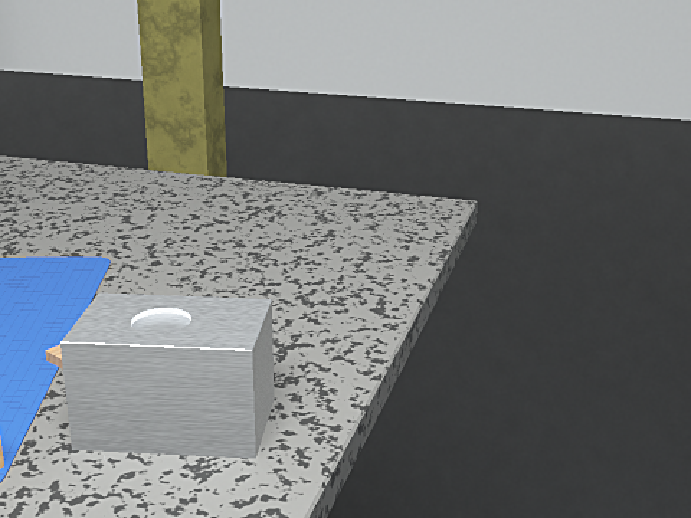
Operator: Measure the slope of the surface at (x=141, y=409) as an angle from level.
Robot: 90°
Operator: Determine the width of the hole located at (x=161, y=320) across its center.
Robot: 4 centimetres
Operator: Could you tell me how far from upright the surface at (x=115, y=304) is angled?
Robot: 90°
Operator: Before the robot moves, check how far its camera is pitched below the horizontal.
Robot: 22°
